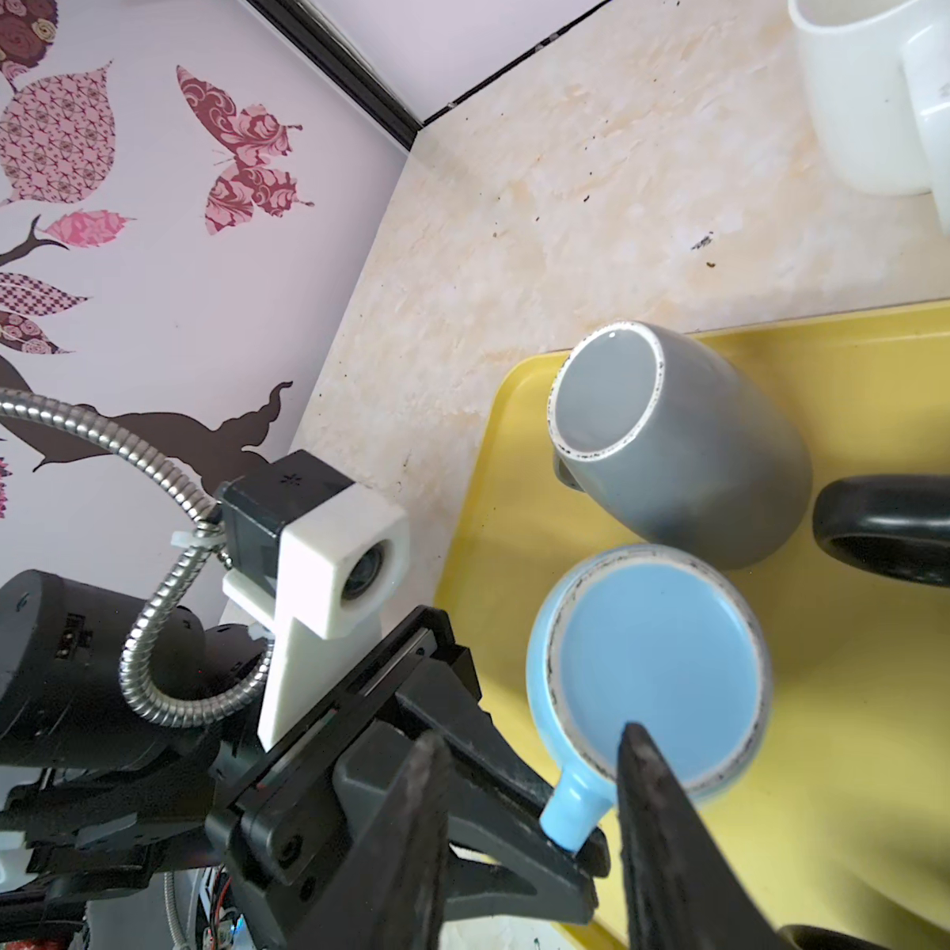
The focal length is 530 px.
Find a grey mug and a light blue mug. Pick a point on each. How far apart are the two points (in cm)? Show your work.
Grey mug: pixel (674, 443), depth ~ 17.3 cm
Light blue mug: pixel (647, 647), depth ~ 14.3 cm
Gap in the image plane ~ 5.4 cm
Depth gap = 17.3 - 14.3 = 3.0 cm
Straight-line distance = sqrt(gap in the image plane**2 + depth gap**2) = sqrt(5.4**2 + 3.0**2) = 6.2 cm
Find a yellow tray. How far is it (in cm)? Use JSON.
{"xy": [943, 763], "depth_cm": 17.5}
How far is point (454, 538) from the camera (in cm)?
37.3
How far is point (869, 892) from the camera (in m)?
0.177
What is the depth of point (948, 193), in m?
0.199
